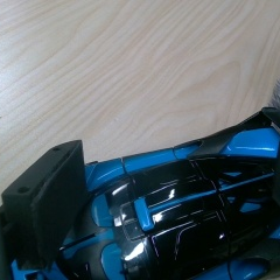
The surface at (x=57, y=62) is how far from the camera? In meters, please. The camera is 0.188m from the surface at (x=57, y=62).
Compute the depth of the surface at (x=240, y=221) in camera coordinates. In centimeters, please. About 8.9cm from the camera.
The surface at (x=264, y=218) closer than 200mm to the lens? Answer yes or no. Yes
